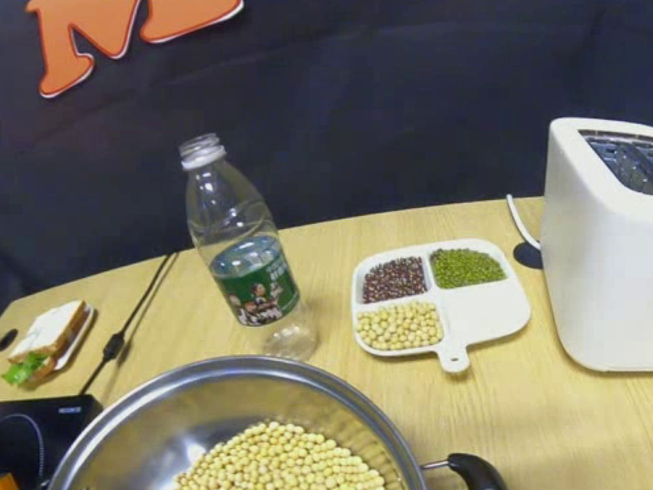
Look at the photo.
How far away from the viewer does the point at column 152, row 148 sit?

0.598m

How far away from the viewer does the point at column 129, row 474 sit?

0.224m

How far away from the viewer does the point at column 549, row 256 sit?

0.318m

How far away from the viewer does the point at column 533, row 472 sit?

0.180m

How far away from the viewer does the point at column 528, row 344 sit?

0.272m

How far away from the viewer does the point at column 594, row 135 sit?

0.286m

